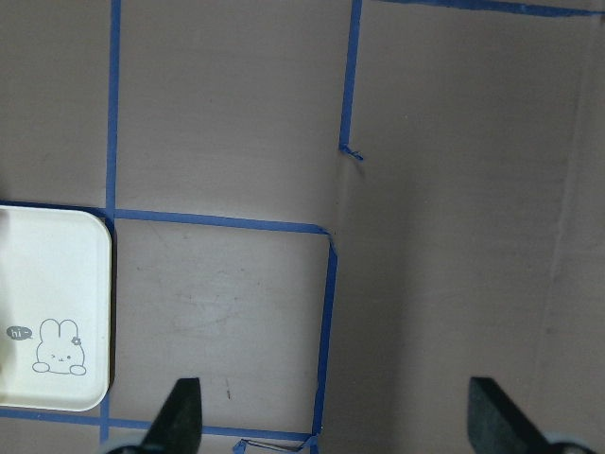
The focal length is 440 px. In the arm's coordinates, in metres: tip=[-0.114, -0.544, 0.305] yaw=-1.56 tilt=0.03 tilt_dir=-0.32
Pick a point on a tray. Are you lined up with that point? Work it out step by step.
Tray: pixel (55, 251)
Spot straight below the gripper: (315, 258)
Offset right in the image ≈ -0.278 m
Offset up in the image ≈ 0.016 m
Image right, in the arm's axes = (cos(yaw), sin(yaw)) = (cos(-1.56), sin(-1.56)) = (0.011, -1.000)
Image up, in the arm's axes = (-sin(yaw), cos(yaw)) = (1.000, 0.011)
Move = offset right × image right + offset up × image up = -0.278 × (0.011, -1.000) + 0.016 × (1.000, 0.011) = (0.013, 0.278) m
New position = tip + move = (-0.114, -0.544) + (0.013, 0.278) = (-0.101, -0.266) m
Length of the move = √(0.013² + 0.278²) = 0.278 m
Lined up (within 0.02 m)? 0.278 ≥ 0.02, so no
